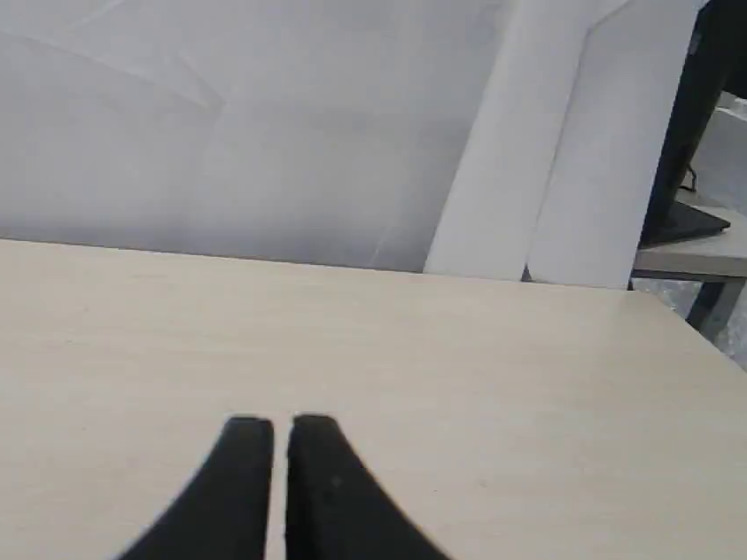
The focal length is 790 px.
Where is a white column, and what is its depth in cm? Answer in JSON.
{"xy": [550, 143], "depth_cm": 72.8}
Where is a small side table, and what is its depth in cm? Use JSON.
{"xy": [727, 248], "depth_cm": 99.4}
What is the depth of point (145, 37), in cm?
65.4
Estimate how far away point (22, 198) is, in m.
0.705
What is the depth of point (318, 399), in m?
0.531
